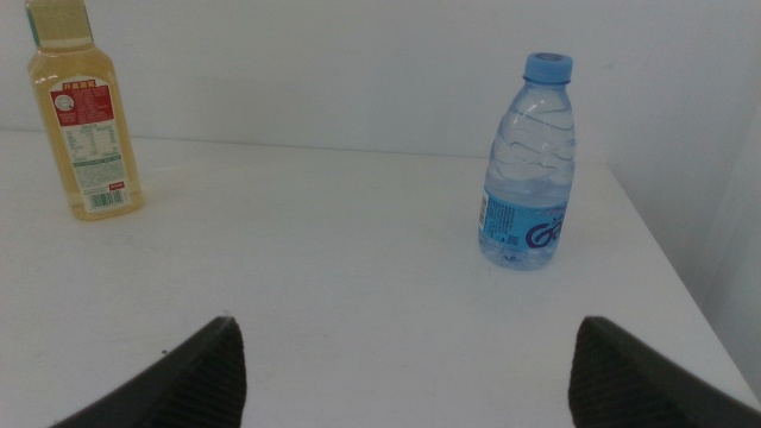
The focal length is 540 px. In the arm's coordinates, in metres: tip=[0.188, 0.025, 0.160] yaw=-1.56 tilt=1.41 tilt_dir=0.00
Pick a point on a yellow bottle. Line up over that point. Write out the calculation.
Yellow bottle: pixel (87, 119)
Going straight down, the gripper lands: below the image
Offset right in the image ~ -0.238 m
Offset up in the image ~ 0.327 m
Image right, in the arm's axes = (cos(yaw), sin(yaw)) = (cos(-1.56), sin(-1.56)) = (0.011, -1.000)
Image up, in the arm's axes = (-sin(yaw), cos(yaw)) = (1.000, 0.011)
Move = offset right * image right + offset up * image up = -0.238 * (0.011, -1.000) + 0.327 * (1.000, 0.011) = (0.324, 0.242) m
Goal = tip + move = (0.188, 0.025) + (0.324, 0.242) = (0.512, 0.267) m
Length of the move = sqrt(0.324**2 + 0.242**2) = 0.404 m
Lined up before the move (within 0.02 m)? 0.404 >= 0.02, so no
